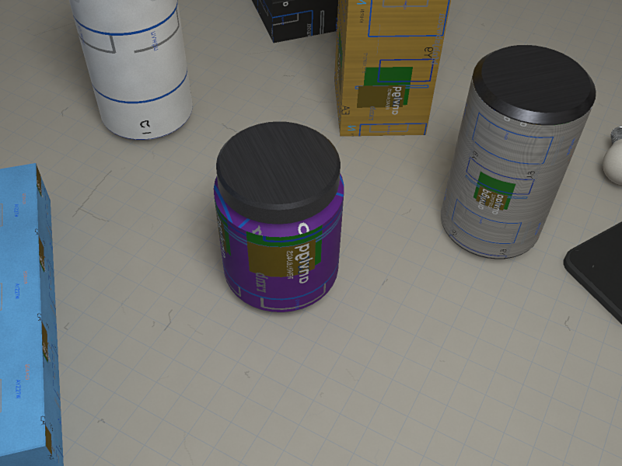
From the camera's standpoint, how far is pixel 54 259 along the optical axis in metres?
0.458

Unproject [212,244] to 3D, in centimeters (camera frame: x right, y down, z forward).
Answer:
(-6.4, 0.7, 46.8)

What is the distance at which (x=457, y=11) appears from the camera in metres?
0.641

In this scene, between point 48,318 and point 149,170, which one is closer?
point 48,318

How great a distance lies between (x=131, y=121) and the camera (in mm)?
508

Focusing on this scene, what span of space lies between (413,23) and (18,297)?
29.0 centimetres

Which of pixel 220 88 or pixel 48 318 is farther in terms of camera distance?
pixel 220 88

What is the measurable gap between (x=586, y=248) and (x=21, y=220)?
0.350m

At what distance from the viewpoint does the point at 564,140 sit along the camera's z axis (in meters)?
0.384

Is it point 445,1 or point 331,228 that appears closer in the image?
point 331,228

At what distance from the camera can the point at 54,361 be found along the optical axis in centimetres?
39.9

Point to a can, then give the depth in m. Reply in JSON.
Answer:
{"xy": [514, 148], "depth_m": 0.387}

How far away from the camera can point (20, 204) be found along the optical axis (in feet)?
1.437

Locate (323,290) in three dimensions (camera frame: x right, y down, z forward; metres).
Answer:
(0.007, 0.035, 0.430)

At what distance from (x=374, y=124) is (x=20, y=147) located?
0.257m

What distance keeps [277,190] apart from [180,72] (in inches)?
7.02

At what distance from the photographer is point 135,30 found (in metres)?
0.452

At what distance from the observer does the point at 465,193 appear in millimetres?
433
